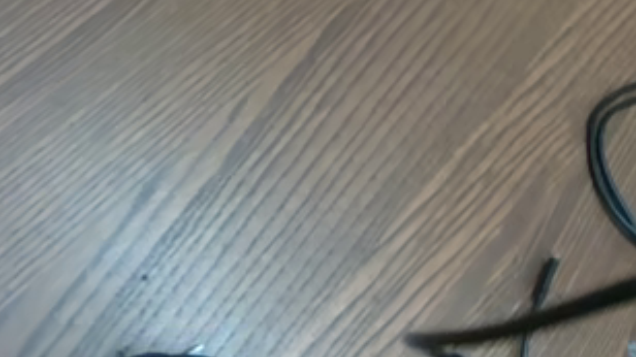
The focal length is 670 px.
**How far do you reckon the spot at pixel <116, 79> is from the spot at pixel <277, 112>? (Unit: mm) Roughly is fine. Just the number.**
95

**I'm wondering how far the spot at pixel <296, 21> is from the spot at pixel <106, 60>. (Unit: mm) Roughly is fine. Just the number.**
120

**Give me the depth of the spot at pixel <106, 60>. (Unit: mm) Roughly is fine. Just the number.**
403

**How far into the scene is the spot at pixel <285, 87>, counting from the camera? (Unit: mm) Roughly is fine. Just the number.**
423

**Give me the depth of the spot at pixel <277, 112>. (Unit: mm) Roughly is fine. Just the number.**
417

**The spot at pixel <296, 21>: less than 200 mm from camera?**
No

